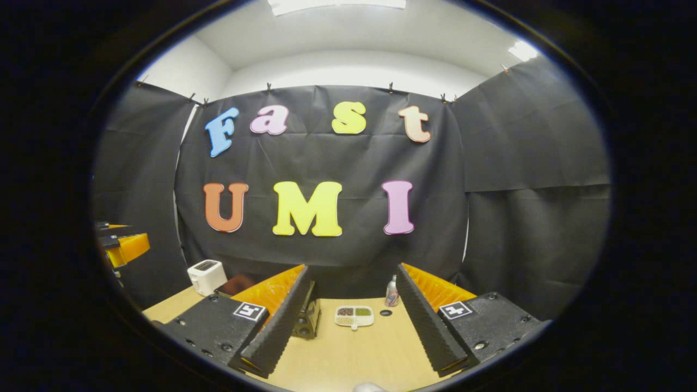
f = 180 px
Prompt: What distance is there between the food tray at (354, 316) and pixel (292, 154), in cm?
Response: 94

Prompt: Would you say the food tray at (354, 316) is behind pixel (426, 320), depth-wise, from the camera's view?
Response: yes

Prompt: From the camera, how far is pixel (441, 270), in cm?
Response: 83

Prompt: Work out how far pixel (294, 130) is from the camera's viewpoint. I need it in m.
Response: 0.92

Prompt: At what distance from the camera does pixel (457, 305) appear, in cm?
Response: 6

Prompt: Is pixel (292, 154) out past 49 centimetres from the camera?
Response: yes

